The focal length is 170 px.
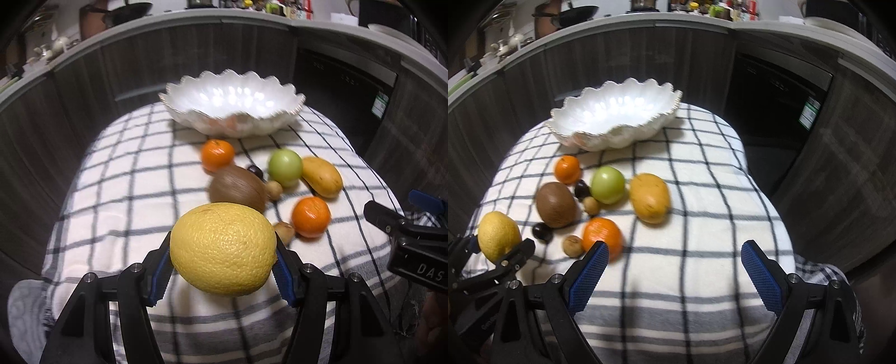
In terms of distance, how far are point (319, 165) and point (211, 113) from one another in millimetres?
263

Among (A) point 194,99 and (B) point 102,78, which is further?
(B) point 102,78

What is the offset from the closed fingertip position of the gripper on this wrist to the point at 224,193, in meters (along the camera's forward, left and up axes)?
(0.034, -0.002, 0.032)

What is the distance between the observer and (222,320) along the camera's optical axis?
0.396 ft

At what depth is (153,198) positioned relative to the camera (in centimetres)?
21.1

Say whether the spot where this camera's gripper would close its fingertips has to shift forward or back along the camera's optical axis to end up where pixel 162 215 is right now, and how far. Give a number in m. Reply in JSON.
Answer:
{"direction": "forward", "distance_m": 0.064}

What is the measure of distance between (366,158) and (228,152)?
1.840ft

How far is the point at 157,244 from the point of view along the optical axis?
17.1cm

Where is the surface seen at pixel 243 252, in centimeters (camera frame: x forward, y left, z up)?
(7.1, -0.9, -2.7)

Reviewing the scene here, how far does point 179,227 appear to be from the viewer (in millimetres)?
86

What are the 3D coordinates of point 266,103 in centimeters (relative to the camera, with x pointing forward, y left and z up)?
(36.7, -10.7, 20.8)

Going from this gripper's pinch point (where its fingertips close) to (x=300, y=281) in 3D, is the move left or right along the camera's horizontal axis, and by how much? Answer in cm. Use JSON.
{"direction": "right", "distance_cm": 3.6}

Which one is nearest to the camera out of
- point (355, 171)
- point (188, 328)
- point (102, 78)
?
point (188, 328)

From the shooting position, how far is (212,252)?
0.235 feet

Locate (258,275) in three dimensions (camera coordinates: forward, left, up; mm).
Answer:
(71, -17, -39)

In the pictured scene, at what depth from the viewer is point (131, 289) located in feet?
0.184

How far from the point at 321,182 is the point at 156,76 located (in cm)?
88.4

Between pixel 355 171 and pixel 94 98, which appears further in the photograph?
pixel 94 98

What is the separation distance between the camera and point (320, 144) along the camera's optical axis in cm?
29.0

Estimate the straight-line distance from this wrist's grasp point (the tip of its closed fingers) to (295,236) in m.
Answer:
0.095

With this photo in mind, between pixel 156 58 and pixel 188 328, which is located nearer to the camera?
pixel 188 328

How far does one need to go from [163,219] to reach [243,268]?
0.146 meters

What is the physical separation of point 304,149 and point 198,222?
268mm

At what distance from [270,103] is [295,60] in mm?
661

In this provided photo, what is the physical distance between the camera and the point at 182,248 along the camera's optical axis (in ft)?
0.257

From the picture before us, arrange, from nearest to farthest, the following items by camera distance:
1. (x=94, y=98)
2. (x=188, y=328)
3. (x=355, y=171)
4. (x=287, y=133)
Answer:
(x=188, y=328)
(x=355, y=171)
(x=287, y=133)
(x=94, y=98)

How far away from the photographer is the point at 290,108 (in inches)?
12.31
